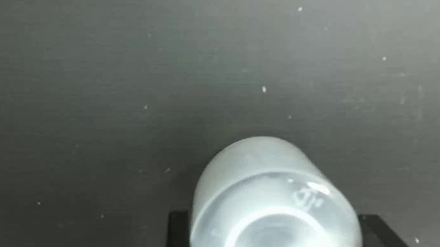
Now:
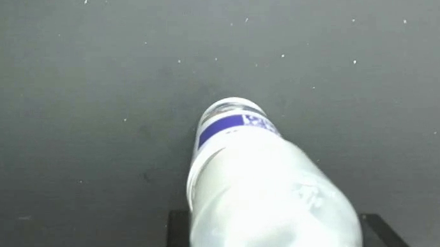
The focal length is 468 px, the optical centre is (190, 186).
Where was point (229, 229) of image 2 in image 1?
moved
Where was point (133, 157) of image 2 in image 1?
out of view
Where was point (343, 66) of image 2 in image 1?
out of view
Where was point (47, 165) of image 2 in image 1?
out of view
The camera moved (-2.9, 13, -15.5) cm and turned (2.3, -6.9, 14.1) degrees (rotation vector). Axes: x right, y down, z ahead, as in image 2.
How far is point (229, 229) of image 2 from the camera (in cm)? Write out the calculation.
Same point in image 1: it moved, so can't triangulate
Depth ≈ 15.6 cm
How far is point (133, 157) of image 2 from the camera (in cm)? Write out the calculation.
Same point in image 1: out of view, so can't triangulate
Depth ≈ 40.1 cm
